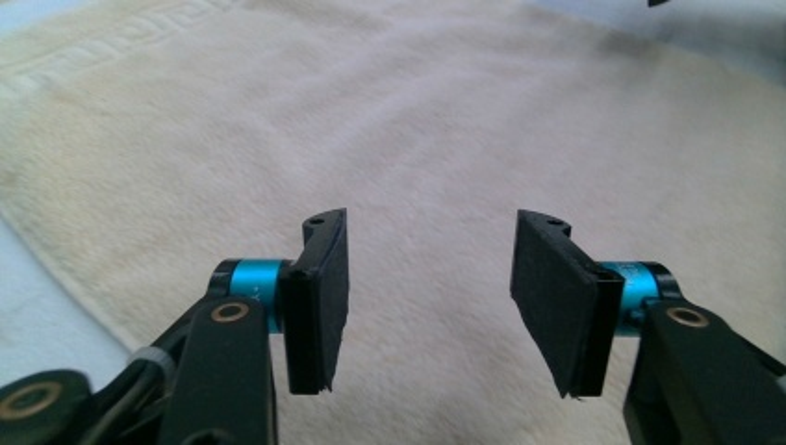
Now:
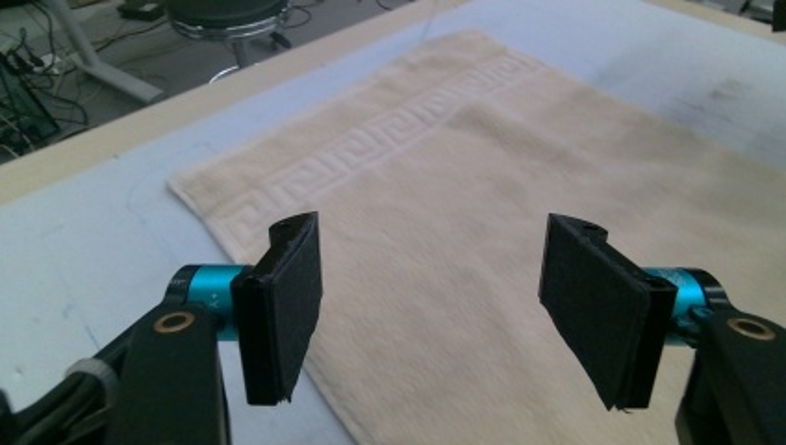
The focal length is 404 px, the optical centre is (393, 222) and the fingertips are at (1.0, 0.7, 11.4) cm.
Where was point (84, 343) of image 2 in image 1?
out of view
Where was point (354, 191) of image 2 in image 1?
[121, 71]
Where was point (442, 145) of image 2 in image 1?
[233, 24]
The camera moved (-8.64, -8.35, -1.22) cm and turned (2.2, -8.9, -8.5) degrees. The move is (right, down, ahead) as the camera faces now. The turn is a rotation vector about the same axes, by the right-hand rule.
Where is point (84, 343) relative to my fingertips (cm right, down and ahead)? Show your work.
Match in image 1: out of view, so can't triangulate
Depth ≈ 21.3 cm
Right of the camera ≈ -16.5 cm
Down from the camera ≈ 6.5 cm
Offset = (right, down, depth) − fingertips = (-16.5, 6.5, 21.3) − (1.0, 0.7, 11.4) = (-17.5, 5.8, 9.9) cm
Between the fingers? no
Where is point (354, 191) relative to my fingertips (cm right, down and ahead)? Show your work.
Match in image 1: (121, 71)
Lens distortion: small
Corrected for the turn = (121, 71) rotated by (-2.2, 8.9, 8.5) degrees = (228, 69)
Disparity in x = 228 − 354 = -126 px
Pixels from centre = 228 − 393 = -165 px
Depth = (focal length × move right − pixels from centre × move ahead) / disparity = (404 × (-8.64) − (-165) × (-1.22)) / (-126) = (-3490.56 − 201.3) / (-126) = -3691.86 / (-126) = 29.3 cm
Right of the camera = (x − centre x) × depth / focal length = (354 − 393) × 29.3 / 404 = -2.8 cm
Down from the camera = (y − centre y) × depth / focal length = (191 − 222) × 29.3 / 404 = -2.2 cm
Offset = (right, down, depth) − fingertips = (-2.8, -2.2, 29.3) − (1.0, 0.7, 11.4) = (-3.8, -2.9, 17.9) cm
Between the fingers? no
